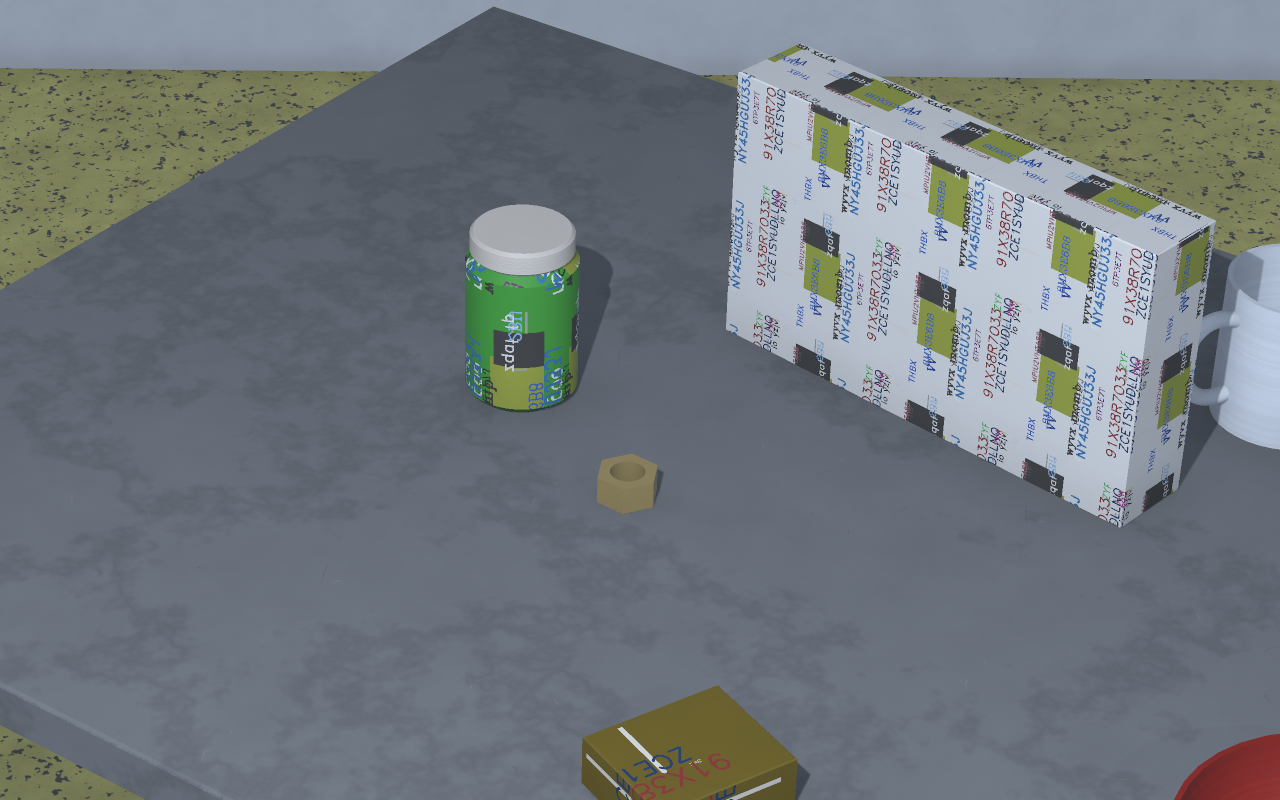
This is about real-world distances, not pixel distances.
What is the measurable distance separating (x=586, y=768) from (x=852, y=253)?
0.41m

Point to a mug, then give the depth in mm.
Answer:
(1247, 350), 1859 mm

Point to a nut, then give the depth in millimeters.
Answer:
(627,483), 1801 millimeters

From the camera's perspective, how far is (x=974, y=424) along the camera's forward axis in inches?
73.03

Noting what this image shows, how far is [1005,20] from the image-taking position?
387.3 cm

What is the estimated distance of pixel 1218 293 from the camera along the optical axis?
2.03m

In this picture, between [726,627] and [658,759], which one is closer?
[658,759]

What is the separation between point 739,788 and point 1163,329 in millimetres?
378

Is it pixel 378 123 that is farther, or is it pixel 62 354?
pixel 378 123

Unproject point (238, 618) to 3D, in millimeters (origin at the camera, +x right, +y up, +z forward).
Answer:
(-215, -117, 1713)

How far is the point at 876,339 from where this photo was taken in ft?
6.18

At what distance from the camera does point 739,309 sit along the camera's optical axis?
1.96 metres

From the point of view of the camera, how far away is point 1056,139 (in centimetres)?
378.2

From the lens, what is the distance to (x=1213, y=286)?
2.04m

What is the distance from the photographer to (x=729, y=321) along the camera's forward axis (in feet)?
6.46

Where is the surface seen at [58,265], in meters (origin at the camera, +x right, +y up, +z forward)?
(-0.368, 0.085, 2.020)

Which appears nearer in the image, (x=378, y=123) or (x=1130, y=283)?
(x=1130, y=283)

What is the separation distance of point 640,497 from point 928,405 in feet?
0.63

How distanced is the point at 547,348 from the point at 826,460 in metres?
0.17
